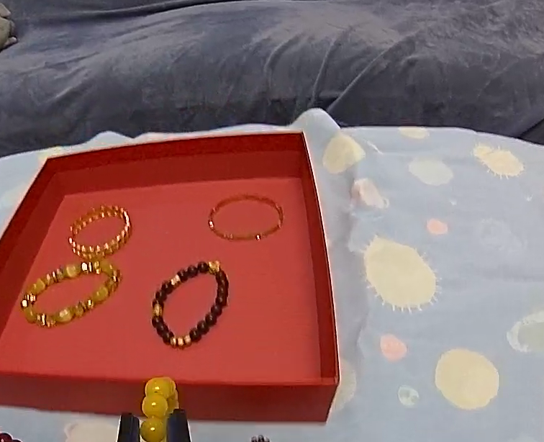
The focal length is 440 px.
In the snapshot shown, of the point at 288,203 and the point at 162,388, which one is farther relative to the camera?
the point at 288,203

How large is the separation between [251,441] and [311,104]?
754mm

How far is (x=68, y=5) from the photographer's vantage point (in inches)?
46.11

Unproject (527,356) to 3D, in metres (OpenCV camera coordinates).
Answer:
(0.186, 0.080, 0.269)

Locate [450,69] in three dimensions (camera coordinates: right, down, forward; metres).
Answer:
(0.384, -0.326, 0.850)

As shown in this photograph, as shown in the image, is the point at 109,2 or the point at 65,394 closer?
the point at 65,394

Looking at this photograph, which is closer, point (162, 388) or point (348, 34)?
point (162, 388)

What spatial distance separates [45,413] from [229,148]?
0.869 ft

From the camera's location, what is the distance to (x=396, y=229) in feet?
1.174

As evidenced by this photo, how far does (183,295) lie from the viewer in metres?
0.312

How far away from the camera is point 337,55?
0.858 meters

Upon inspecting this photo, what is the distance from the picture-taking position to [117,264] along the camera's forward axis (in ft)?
1.111

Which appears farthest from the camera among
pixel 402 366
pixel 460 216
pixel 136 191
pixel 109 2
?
pixel 109 2

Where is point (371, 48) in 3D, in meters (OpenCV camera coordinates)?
(0.220, -0.358, 0.864)

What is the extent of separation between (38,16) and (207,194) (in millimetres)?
1199

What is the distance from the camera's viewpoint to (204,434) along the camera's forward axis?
23.2 cm

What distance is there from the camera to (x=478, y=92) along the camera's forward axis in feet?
2.810

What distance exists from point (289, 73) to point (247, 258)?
618mm

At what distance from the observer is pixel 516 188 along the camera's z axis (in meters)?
0.413

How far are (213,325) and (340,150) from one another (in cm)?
21.8

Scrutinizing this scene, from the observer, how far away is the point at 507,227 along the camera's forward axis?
1.210ft

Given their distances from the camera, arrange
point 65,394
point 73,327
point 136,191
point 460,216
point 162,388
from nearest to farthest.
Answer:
1. point 162,388
2. point 65,394
3. point 73,327
4. point 460,216
5. point 136,191

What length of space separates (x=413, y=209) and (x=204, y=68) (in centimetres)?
61.3
